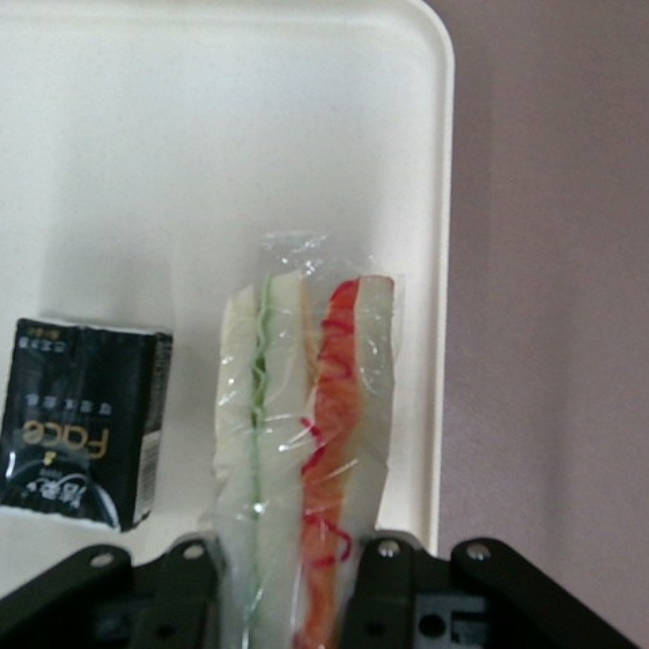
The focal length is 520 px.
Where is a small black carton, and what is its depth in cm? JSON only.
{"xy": [75, 425], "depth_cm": 18.9}
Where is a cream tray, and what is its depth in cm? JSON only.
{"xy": [168, 149], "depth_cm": 22.4}
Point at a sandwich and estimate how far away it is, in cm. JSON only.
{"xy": [304, 406], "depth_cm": 12.7}
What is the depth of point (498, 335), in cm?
21.8
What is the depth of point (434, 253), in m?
0.218
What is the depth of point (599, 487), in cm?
21.3
